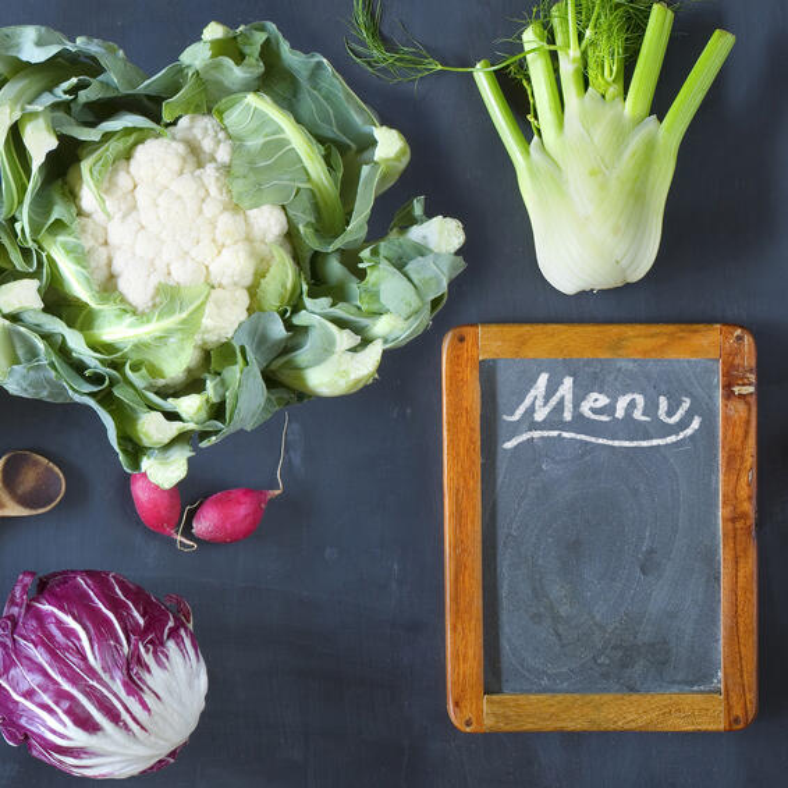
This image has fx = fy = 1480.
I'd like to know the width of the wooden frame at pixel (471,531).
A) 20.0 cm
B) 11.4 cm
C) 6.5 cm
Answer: A)
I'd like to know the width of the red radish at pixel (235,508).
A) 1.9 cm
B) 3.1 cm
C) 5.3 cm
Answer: B)
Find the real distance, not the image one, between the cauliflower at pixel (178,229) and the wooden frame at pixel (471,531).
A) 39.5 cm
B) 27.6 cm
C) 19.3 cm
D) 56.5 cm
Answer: B)
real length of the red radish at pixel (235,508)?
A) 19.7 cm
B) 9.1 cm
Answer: B)
